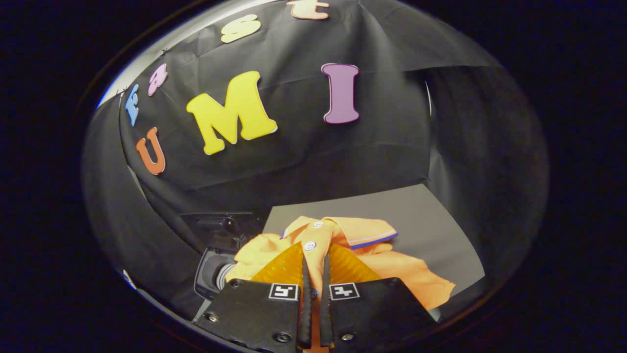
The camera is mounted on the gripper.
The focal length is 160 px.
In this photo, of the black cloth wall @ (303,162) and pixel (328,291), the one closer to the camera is pixel (328,291).
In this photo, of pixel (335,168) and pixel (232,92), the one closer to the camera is pixel (232,92).
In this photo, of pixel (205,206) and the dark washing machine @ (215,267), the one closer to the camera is the dark washing machine @ (215,267).
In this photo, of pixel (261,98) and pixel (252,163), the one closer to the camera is pixel (261,98).
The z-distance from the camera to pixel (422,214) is 9.5 inches.
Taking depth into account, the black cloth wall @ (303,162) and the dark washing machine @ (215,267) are 26.1 inches apart.
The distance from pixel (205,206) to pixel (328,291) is 37.1 inches.
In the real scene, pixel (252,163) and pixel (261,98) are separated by 12.0 inches, point to point.
